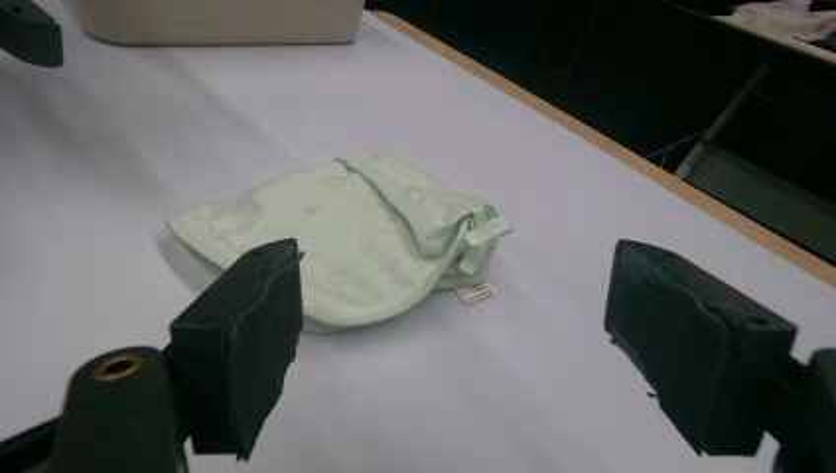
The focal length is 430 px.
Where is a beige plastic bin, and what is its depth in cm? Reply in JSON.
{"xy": [123, 22], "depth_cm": 31.6}
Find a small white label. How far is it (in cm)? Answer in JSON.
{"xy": [474, 292], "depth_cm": 22.2}
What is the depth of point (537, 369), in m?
0.196
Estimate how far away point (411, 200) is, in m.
0.227
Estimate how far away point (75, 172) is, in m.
0.215
